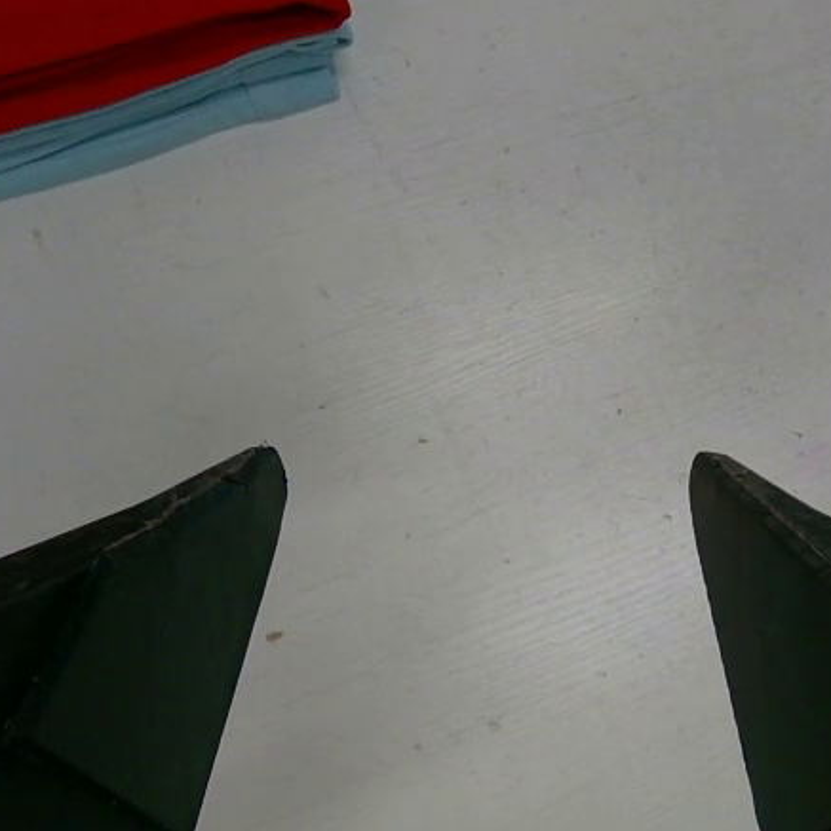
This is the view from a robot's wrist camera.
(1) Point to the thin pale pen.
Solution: This photo doesn't show any thin pale pen.
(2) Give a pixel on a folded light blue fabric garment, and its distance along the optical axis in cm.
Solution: (x=166, y=113), 32.5 cm
